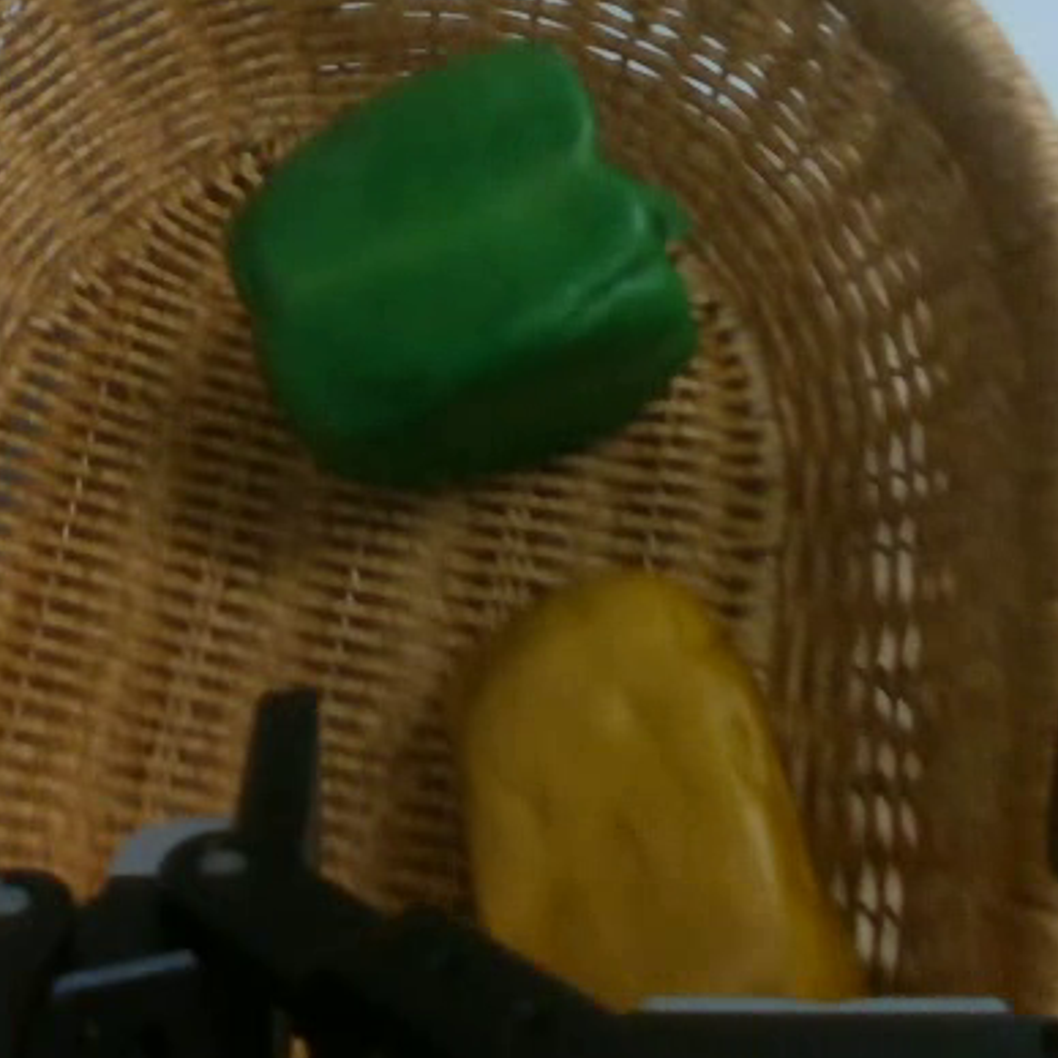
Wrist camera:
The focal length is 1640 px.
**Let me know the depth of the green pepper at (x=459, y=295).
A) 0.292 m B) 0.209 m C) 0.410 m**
A) 0.292 m

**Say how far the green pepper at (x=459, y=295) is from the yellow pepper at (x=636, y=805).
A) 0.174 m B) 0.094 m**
B) 0.094 m

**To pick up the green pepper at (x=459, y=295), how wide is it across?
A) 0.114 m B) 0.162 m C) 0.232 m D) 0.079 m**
D) 0.079 m

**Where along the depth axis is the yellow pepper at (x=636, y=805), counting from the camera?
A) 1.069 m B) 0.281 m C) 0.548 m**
B) 0.281 m

